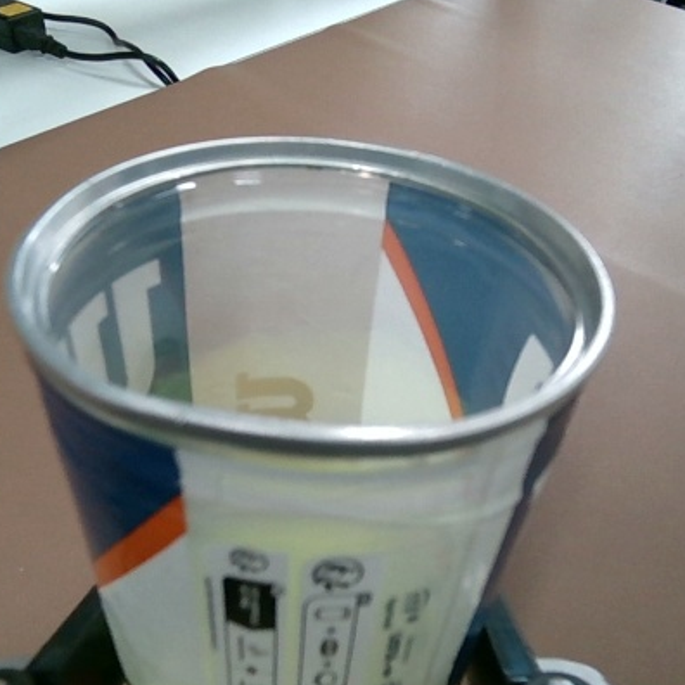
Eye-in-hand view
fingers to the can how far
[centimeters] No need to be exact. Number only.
10
